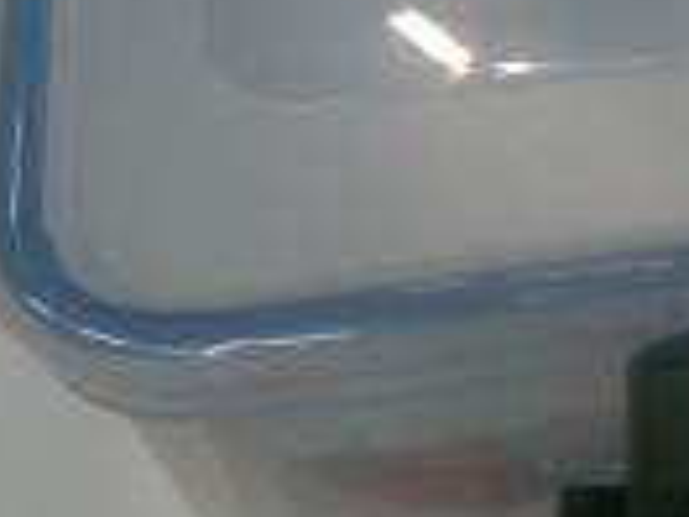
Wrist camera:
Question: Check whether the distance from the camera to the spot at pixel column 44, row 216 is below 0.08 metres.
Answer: No.

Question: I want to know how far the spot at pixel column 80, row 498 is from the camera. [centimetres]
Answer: 17.2 centimetres.

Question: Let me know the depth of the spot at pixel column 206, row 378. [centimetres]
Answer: 11.0 centimetres.

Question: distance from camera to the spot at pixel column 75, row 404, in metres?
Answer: 0.181 metres.

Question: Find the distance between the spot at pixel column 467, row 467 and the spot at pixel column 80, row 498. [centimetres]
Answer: 6.9 centimetres.

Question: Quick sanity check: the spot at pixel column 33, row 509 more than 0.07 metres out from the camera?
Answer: Yes.

